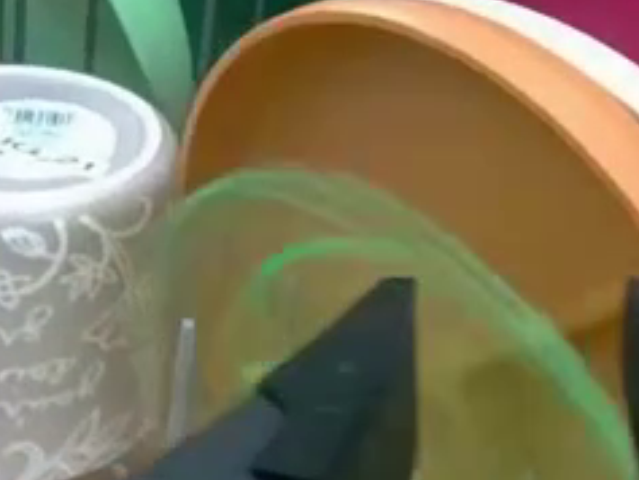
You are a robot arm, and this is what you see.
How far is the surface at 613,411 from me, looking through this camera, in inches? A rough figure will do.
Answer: 6 inches
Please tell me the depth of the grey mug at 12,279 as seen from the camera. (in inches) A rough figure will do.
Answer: 9 inches
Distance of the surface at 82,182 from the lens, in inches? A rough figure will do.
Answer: 9 inches
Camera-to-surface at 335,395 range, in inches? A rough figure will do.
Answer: 3 inches
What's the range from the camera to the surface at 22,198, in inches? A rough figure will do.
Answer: 9 inches
